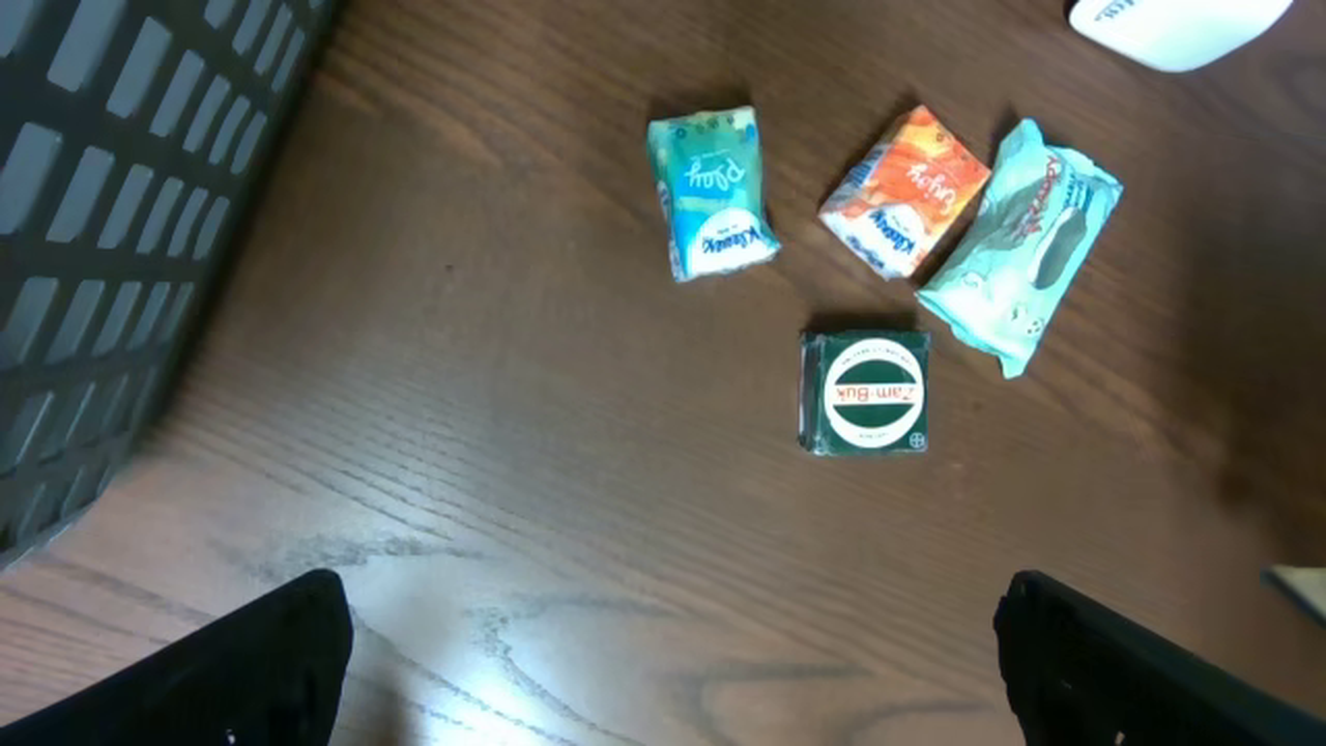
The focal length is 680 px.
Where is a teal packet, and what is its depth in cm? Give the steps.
Position in the image: (997, 289)
Endpoints: (965, 342), (1072, 150)
Span in pixels = √((1072 − 965)² + (342 − 150)²) = 220 px
Real span ≈ 11.2 cm
Depth = focal length × real span ÷ span in pixels = 680 × 11.2 ÷ 220 = 34.6 cm
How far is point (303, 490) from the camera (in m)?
0.319
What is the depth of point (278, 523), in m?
0.318
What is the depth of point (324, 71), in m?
0.310
